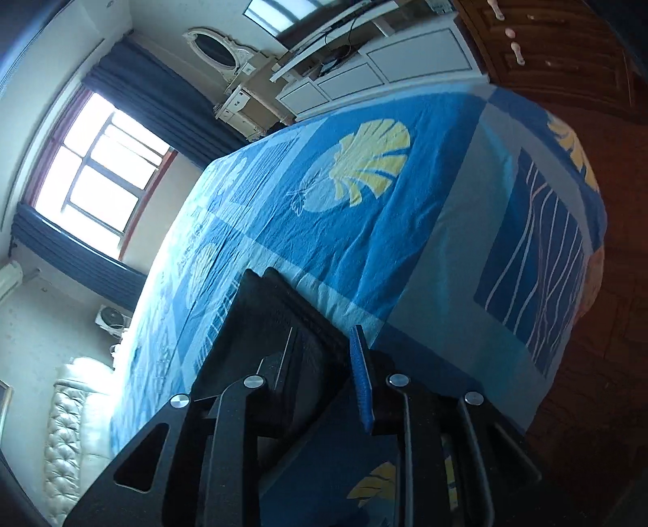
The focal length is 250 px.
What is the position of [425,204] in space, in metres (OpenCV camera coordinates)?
(0.065, -0.045, 0.152)

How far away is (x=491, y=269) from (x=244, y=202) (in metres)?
0.40

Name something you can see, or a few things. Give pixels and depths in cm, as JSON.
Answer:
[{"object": "pants", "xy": [283, 316], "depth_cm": 18.7}]

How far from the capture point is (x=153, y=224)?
2555mm

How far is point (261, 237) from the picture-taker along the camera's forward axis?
0.931ft

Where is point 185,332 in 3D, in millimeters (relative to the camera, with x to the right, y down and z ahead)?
(-236, 99, 353)

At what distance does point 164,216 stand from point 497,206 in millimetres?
3389

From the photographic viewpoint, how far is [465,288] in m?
0.12

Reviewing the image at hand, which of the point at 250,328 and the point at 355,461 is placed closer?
the point at 355,461

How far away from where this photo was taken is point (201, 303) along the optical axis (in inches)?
13.70

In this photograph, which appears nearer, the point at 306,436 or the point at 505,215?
the point at 505,215

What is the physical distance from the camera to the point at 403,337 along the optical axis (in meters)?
0.13

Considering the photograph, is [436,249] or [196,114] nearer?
[436,249]

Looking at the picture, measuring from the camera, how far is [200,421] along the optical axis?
0.204 feet

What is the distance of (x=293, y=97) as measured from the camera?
4.895 ft

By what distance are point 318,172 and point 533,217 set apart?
22.0 cm

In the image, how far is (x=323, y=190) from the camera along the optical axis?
0.788ft

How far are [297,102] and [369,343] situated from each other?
1.94 meters
